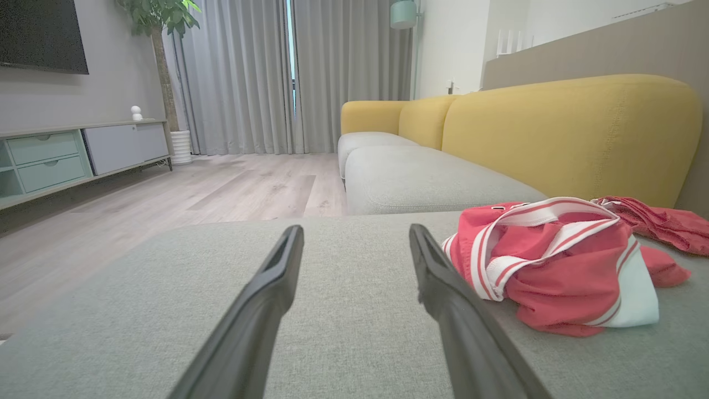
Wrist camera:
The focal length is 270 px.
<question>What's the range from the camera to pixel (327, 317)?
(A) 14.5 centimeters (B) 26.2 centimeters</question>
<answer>(B) 26.2 centimeters</answer>
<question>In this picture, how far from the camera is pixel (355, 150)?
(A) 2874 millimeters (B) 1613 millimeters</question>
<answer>(B) 1613 millimeters</answer>
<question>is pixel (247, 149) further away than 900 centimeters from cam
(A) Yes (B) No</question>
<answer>(B) No</answer>
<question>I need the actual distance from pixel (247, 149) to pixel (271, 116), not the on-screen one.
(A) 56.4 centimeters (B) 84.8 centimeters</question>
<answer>(A) 56.4 centimeters</answer>
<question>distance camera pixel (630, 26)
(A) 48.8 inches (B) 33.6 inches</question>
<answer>(B) 33.6 inches</answer>
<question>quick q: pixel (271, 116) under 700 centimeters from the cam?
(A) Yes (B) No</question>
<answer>(A) Yes</answer>
